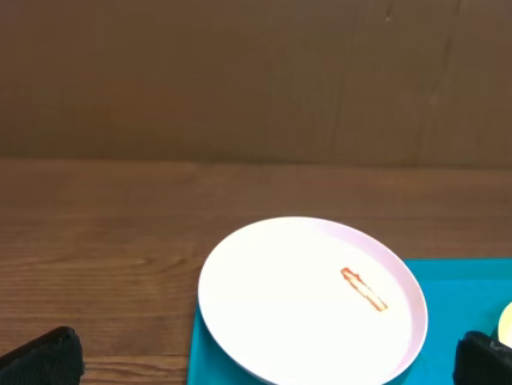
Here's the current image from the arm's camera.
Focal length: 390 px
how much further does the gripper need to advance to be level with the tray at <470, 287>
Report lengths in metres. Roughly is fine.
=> 0.23 m
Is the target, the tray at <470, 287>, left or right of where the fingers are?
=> right
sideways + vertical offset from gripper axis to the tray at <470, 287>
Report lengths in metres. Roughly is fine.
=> 0.20 m right / 0.16 m down
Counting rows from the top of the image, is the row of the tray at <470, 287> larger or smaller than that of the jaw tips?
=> smaller
